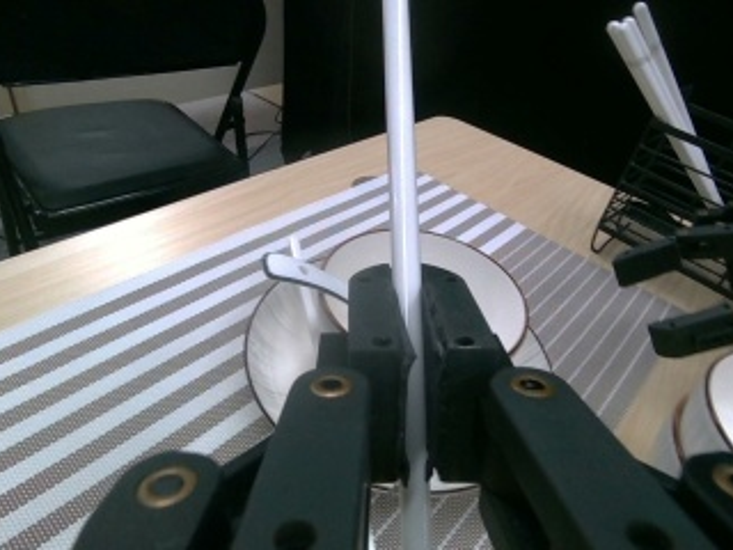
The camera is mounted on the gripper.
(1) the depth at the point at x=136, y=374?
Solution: 286 mm
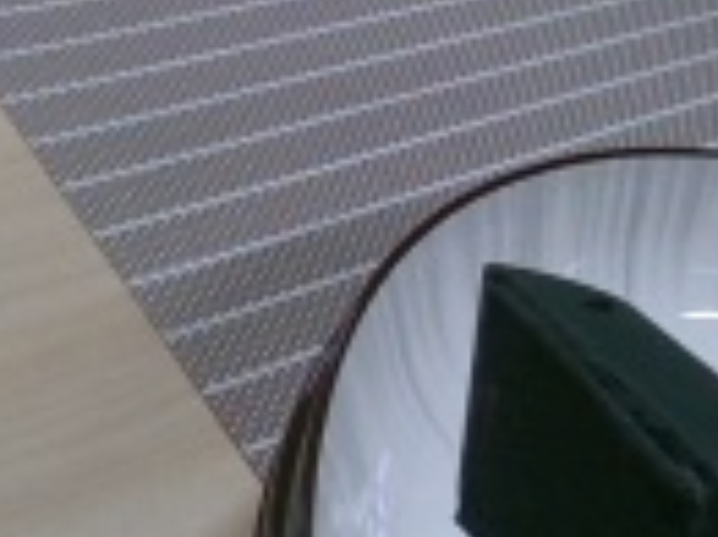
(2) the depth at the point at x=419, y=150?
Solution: 271 mm
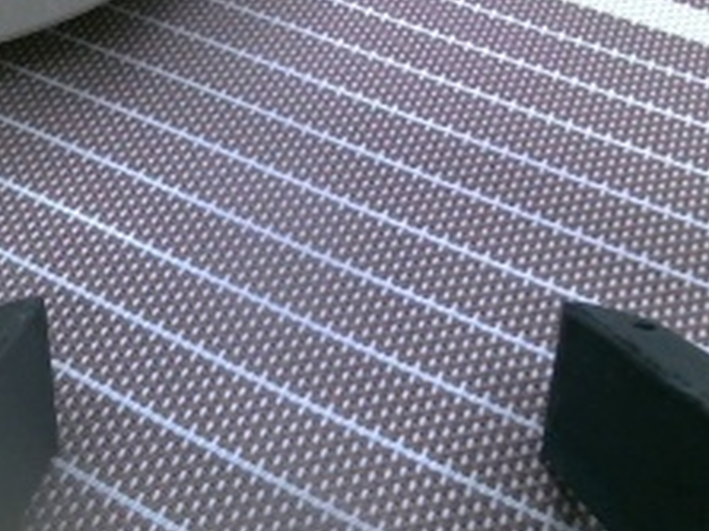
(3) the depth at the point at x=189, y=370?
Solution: 106 mm
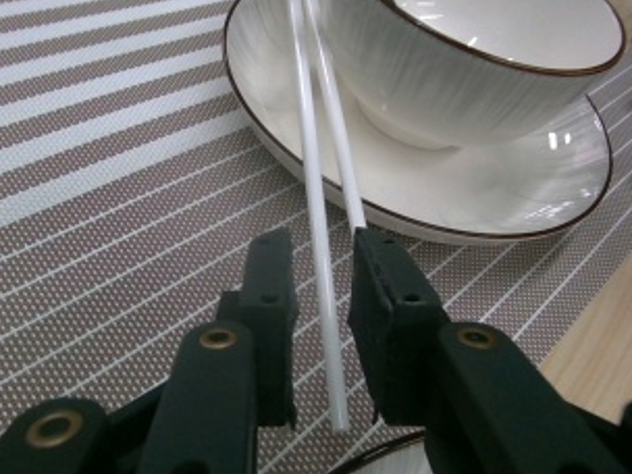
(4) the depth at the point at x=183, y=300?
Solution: 149 mm
